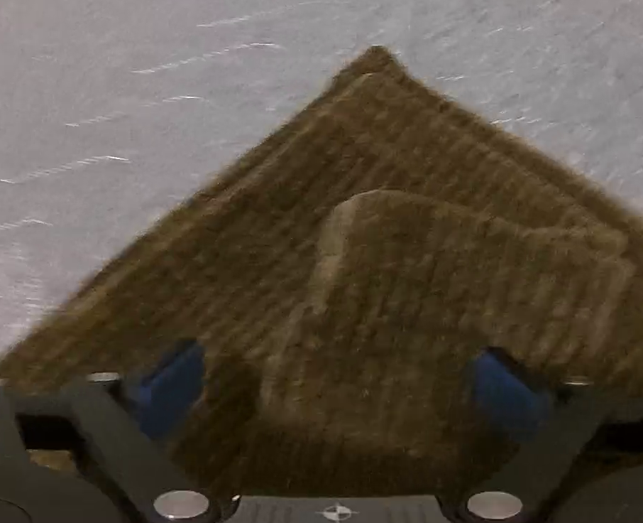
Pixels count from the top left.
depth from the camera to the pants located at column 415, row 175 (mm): 219
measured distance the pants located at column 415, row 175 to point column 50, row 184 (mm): 209
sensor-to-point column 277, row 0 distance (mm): 333
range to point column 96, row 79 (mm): 328
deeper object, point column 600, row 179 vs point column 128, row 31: point column 128, row 31
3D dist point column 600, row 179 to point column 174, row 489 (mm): 220
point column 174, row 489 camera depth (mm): 64
